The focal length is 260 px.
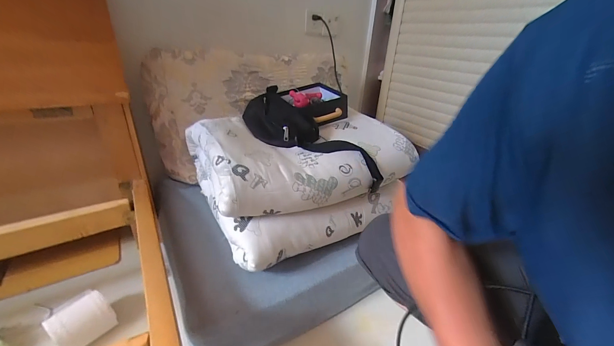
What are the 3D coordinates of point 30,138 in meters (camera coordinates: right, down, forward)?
(-0.672, -0.084, 0.639)

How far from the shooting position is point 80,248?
843 mm

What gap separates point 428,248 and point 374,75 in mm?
1133

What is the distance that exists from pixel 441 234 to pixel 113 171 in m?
0.847

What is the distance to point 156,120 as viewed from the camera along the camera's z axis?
81.9 cm

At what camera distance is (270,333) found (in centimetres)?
59.8

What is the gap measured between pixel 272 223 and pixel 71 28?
2.051ft

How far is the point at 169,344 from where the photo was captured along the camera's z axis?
1.289 feet

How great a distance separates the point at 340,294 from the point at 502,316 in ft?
1.185

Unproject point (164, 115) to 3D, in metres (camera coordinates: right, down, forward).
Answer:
(-0.436, -0.177, 0.804)

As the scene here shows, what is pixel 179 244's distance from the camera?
74.4 cm

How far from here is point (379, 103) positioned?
1.312 meters

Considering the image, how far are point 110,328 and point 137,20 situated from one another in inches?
41.35

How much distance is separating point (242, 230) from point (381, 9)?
3.474 feet

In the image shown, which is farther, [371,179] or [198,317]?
[371,179]

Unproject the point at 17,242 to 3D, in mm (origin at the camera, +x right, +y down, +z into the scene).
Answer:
(-655, 158, 596)

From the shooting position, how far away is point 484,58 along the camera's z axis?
0.345 meters

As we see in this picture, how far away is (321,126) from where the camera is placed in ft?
2.602

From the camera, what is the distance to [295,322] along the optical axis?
2.104ft

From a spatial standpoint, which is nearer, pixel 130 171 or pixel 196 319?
pixel 196 319

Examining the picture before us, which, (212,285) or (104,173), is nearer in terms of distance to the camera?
(212,285)
